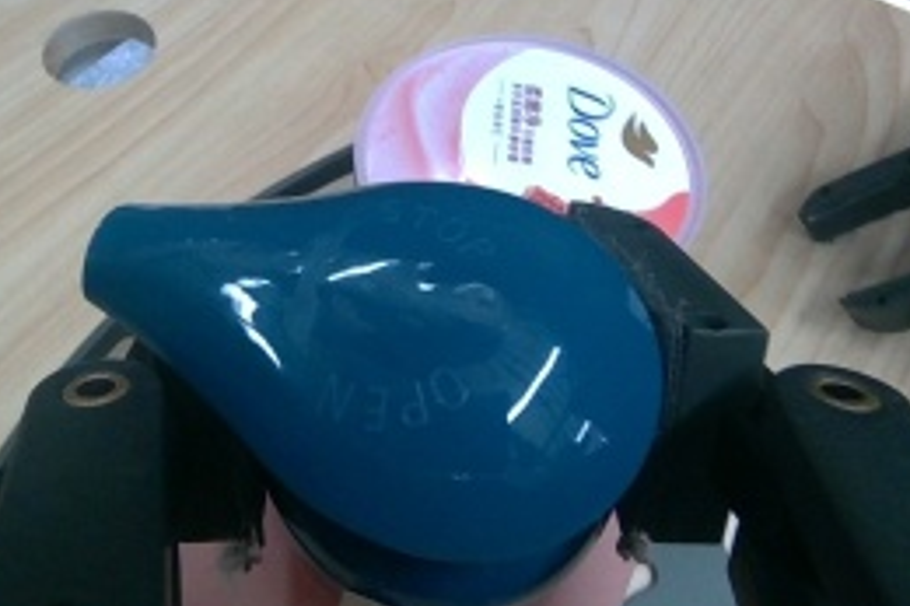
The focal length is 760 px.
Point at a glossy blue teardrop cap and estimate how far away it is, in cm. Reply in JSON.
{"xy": [400, 324], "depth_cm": 6.9}
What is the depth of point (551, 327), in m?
0.069
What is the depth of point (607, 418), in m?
0.068
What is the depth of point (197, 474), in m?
0.081
